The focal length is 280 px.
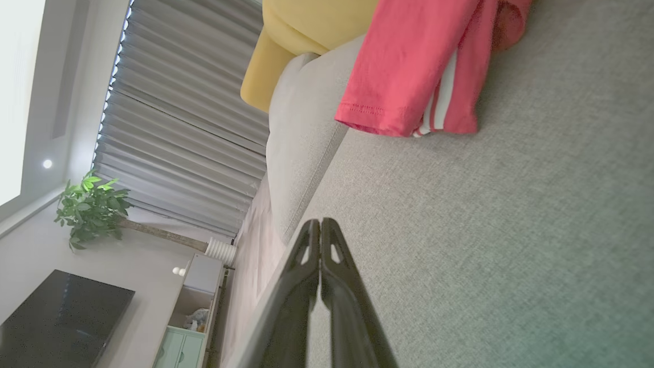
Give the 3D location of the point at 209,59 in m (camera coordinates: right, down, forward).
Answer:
(-1.368, -1.445, 3.305)

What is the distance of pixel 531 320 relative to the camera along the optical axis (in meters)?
0.11

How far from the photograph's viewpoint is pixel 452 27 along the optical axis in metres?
0.17

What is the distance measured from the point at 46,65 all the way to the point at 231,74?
1769 mm

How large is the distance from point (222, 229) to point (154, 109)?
5.960 feet

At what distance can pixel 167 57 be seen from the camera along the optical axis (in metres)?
3.23

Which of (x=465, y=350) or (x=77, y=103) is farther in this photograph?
(x=77, y=103)

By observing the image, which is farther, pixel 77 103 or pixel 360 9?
pixel 77 103

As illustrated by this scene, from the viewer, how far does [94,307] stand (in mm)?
2184

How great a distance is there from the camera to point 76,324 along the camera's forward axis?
198.7cm

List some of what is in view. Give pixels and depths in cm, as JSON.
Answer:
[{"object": "garment", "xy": [426, 57], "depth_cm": 18.3}, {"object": "dark screen", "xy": [49, 326], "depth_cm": 188.1}, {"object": "potted plant", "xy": [92, 205], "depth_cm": 280.4}]

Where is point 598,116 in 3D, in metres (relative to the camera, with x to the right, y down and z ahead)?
(0.116, -0.029, 0.121)

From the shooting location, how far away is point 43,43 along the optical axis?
242.1 centimetres

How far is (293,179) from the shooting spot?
0.68 m

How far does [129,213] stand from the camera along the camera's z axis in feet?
11.64

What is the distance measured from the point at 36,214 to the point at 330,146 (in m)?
3.92

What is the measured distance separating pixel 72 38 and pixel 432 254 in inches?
157.62

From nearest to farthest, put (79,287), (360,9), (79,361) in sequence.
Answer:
1. (360,9)
2. (79,361)
3. (79,287)
